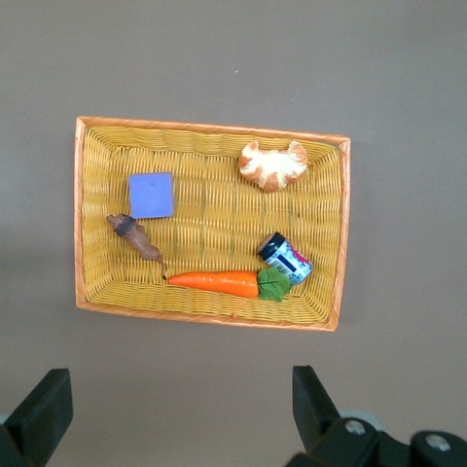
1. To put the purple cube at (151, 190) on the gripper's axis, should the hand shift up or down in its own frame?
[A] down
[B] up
[B]
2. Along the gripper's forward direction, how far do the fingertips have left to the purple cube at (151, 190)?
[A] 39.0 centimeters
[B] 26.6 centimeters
[A]
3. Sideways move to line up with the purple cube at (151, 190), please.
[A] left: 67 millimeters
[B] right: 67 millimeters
[A]
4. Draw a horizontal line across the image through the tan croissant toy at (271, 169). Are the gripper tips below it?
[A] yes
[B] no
[A]
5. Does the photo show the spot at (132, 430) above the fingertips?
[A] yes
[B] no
[B]
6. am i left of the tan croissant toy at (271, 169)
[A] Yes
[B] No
[A]
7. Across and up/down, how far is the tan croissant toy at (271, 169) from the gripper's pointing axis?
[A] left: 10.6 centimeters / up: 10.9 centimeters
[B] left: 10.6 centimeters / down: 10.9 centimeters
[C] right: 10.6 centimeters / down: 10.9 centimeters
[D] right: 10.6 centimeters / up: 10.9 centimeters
[D]
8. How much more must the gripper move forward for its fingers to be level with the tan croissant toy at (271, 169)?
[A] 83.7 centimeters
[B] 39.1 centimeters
[B]
